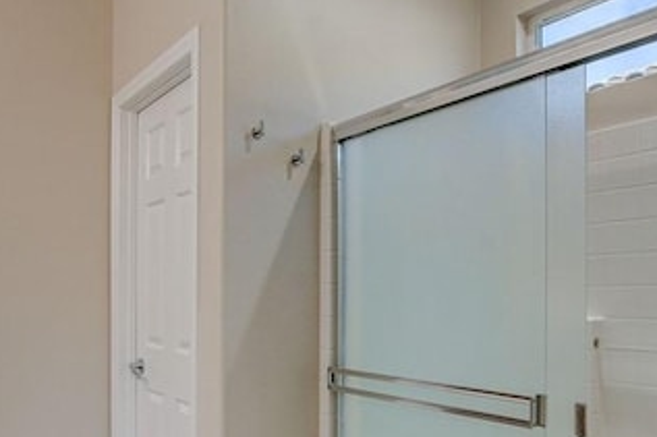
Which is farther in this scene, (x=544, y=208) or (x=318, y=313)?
(x=318, y=313)

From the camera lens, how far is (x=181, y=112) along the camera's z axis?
2400mm

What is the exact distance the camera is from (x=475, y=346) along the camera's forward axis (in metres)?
1.73

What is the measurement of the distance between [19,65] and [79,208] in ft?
1.96

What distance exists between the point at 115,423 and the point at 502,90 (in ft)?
6.41

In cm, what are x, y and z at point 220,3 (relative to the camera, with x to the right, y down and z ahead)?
(-34, -65, 204)

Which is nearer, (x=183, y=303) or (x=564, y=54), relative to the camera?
(x=564, y=54)

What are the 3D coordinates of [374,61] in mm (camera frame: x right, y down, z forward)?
(152, -556, 2473)

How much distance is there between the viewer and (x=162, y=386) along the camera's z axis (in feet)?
7.85

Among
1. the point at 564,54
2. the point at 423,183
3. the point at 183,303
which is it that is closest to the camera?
the point at 564,54

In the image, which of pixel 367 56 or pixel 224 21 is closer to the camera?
pixel 224 21

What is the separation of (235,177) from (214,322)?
1.48 ft

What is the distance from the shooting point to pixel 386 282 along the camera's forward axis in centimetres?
200

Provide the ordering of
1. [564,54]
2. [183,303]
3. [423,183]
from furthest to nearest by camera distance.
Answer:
[183,303] > [423,183] > [564,54]

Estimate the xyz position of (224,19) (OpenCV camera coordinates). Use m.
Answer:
(-0.32, -0.59, 2.03)

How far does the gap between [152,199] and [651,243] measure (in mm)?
1764

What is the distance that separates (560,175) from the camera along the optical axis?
1596 mm

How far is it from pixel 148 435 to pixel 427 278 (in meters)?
1.38

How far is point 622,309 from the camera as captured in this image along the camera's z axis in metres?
2.24

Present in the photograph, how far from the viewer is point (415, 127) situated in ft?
6.46

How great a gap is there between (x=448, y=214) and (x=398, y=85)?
0.86m

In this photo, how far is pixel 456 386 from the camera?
1.75 metres

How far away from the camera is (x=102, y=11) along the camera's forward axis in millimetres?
2764
